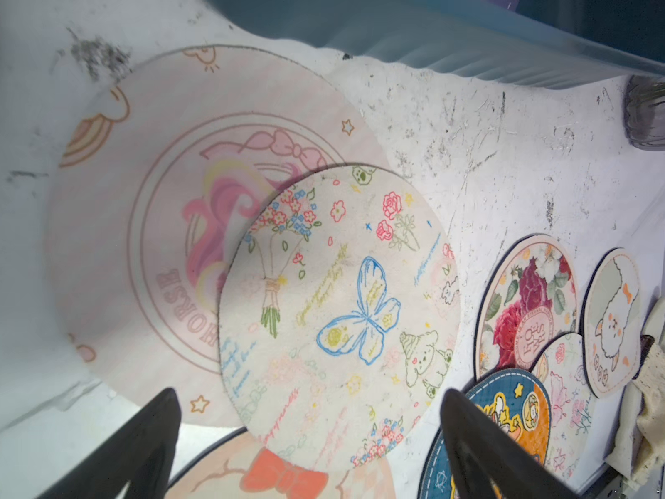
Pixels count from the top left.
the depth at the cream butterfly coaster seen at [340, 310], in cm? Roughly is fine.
Roughly 17cm.
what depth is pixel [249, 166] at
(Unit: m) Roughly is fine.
Roughly 0.14m.
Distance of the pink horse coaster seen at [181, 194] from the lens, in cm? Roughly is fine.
About 12cm.
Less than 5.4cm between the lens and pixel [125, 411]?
nope
